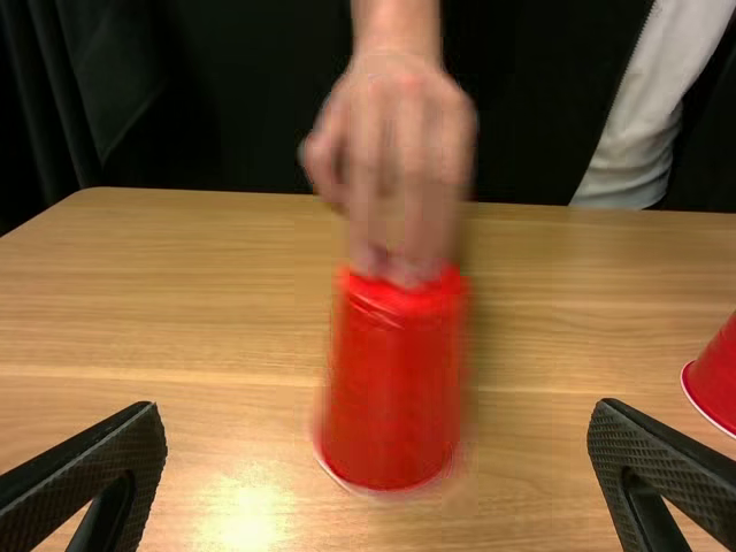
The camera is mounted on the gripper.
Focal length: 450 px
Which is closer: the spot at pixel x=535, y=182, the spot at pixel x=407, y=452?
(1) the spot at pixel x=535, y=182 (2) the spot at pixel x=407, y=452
(2)
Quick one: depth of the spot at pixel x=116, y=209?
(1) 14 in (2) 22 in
(2)
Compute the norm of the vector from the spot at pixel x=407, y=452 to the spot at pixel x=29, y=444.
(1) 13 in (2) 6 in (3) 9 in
(3)
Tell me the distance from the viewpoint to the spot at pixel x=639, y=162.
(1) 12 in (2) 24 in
(2)
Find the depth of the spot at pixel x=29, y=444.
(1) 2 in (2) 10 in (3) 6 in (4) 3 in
(2)
